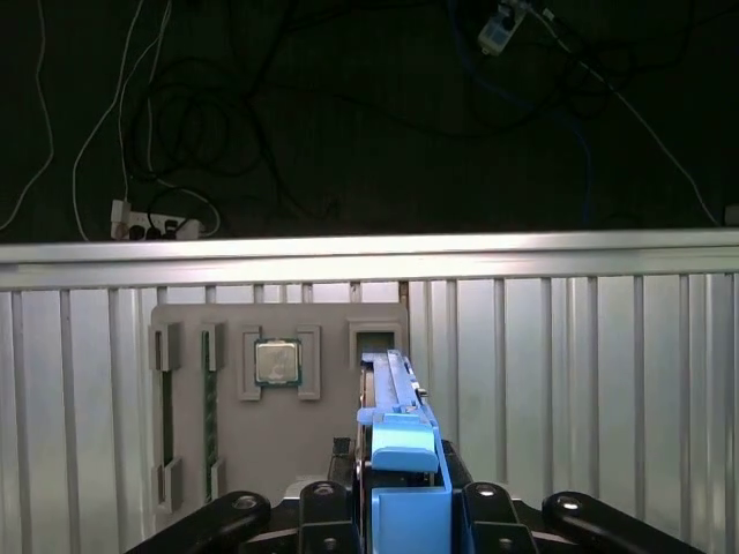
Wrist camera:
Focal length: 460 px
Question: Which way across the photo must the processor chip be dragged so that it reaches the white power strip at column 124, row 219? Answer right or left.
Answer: left

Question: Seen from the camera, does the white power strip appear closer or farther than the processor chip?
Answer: farther

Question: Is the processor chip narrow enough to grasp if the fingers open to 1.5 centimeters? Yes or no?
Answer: No.

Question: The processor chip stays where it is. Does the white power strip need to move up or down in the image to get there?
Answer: down

